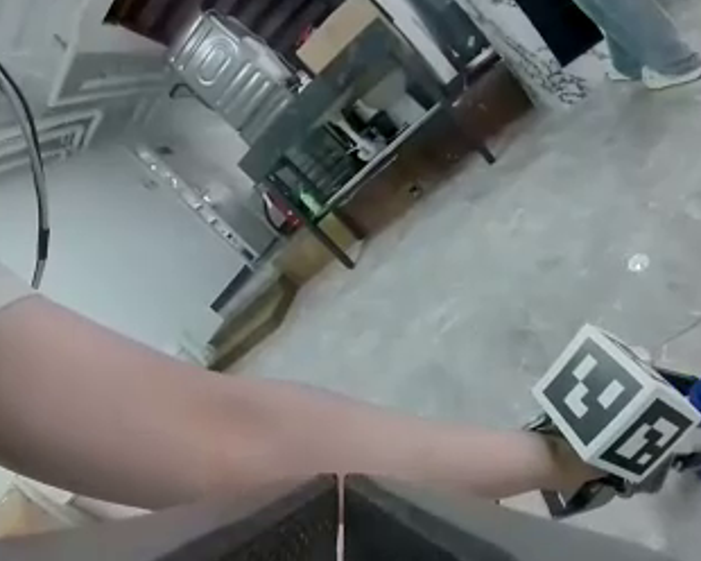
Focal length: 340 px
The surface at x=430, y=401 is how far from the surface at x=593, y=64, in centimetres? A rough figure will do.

Approx. 168 cm

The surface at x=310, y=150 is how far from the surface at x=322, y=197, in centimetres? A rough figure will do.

Approx. 39 cm

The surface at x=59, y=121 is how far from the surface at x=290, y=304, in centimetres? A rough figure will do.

Approx. 261 cm

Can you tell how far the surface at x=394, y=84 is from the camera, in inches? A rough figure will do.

Approx. 82 in

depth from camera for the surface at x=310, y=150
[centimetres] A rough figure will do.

Approx. 241 cm

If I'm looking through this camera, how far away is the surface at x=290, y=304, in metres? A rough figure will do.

Approx. 2.47 m

